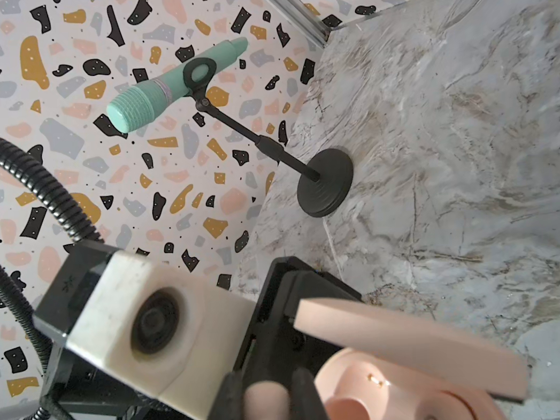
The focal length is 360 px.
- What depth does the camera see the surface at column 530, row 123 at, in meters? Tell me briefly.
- 0.398 metres, roughly.
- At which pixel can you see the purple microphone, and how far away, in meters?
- This photo doesn't show any purple microphone.
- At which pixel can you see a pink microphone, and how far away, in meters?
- I'd need a view that shows the pink microphone, and this one doesn't.
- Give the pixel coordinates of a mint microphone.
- column 162, row 95
